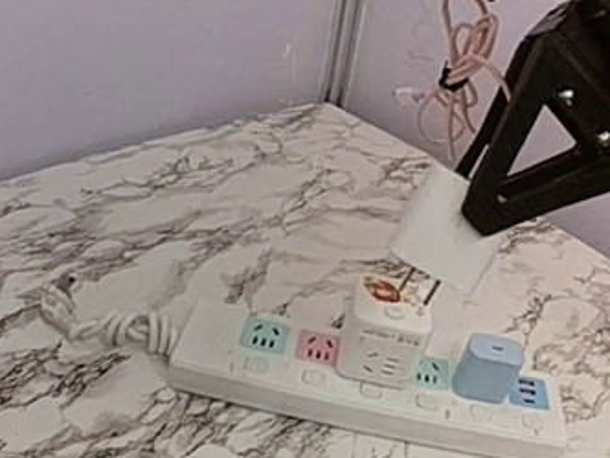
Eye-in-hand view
The breadth of the white adapter at 386,332 is about 57 millimetres.
